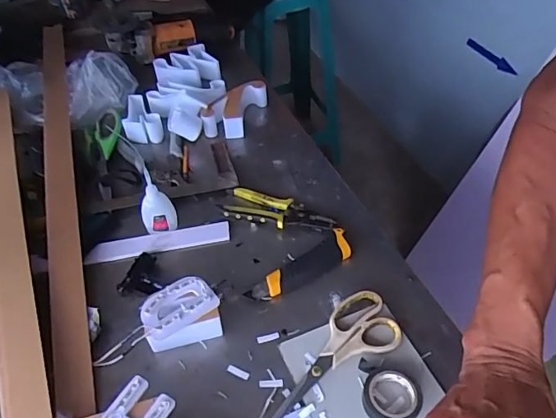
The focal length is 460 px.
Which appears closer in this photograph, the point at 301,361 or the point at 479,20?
the point at 301,361

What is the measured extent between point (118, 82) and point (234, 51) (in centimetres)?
33.4

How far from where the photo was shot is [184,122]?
0.752m

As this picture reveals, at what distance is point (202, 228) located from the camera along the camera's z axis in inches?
25.67

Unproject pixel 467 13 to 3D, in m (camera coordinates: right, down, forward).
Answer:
(0.614, -0.633, 1.514)

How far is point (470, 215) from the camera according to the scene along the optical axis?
1.381m

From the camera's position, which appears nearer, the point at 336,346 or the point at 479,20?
the point at 336,346

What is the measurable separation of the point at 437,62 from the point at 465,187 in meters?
0.567

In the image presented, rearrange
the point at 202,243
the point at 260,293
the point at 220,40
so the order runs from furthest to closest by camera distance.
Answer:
the point at 220,40
the point at 202,243
the point at 260,293

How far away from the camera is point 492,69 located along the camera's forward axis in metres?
1.494

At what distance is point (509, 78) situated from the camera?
4.723 feet

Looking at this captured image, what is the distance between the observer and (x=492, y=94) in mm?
1492

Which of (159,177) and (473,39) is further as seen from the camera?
(473,39)

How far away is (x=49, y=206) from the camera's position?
2.097 feet

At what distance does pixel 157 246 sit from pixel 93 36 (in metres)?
0.599

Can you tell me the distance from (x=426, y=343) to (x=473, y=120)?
4.152ft

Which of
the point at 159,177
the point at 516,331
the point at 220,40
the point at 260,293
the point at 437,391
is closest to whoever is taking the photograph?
the point at 516,331

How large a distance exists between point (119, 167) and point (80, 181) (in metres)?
0.063

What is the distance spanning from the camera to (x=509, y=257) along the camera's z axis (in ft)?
1.219

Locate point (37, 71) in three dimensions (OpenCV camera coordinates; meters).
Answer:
(-0.442, -0.251, 0.848)

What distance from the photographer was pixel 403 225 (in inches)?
64.29

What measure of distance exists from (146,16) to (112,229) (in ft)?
1.731

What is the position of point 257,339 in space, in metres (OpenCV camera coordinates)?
(-0.025, 0.152, 0.542)
